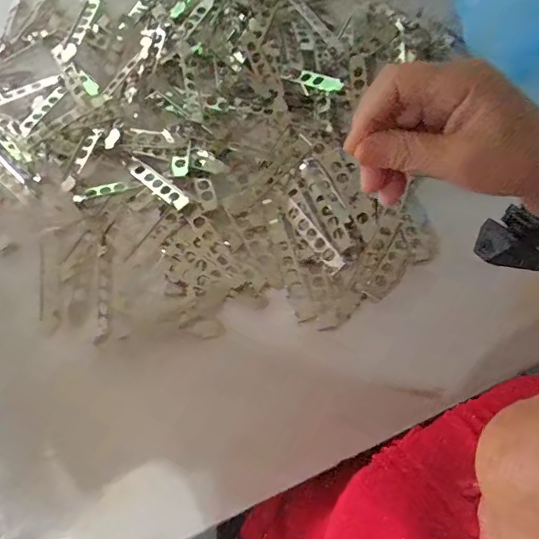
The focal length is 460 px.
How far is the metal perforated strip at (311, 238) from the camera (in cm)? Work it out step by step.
Edges: (286, 206), (341, 269)
Real span ≈ 8.6 cm
Span in the image = √((341 - 286)² + (269 - 206)²) = 84 px
Depth = focal length · real span / span in the image = 460 · 8.6 / 84 = 47.1 cm
